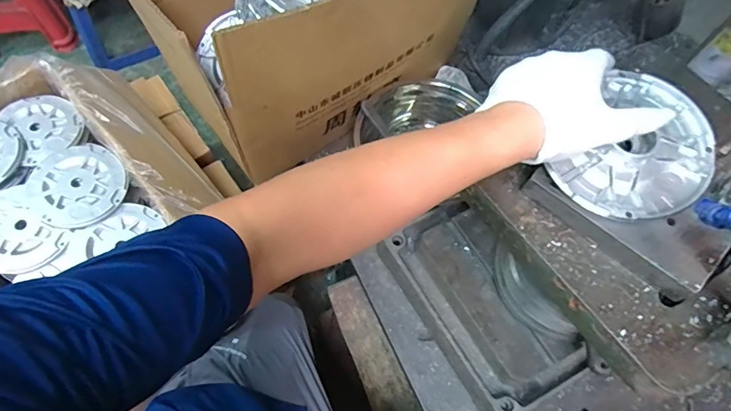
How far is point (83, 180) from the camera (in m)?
0.68
